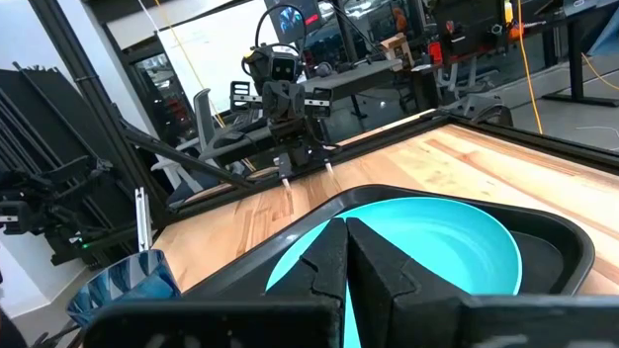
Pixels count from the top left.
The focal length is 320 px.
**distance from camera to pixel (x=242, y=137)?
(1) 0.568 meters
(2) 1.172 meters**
(2)

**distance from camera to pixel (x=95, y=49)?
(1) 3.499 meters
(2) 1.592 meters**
(1)

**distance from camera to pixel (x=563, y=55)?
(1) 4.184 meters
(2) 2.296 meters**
(1)

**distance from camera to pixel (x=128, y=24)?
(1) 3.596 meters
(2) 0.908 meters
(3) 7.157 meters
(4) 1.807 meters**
(1)

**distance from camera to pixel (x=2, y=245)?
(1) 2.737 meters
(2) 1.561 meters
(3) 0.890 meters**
(1)

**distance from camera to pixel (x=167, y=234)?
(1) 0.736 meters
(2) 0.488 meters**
(1)

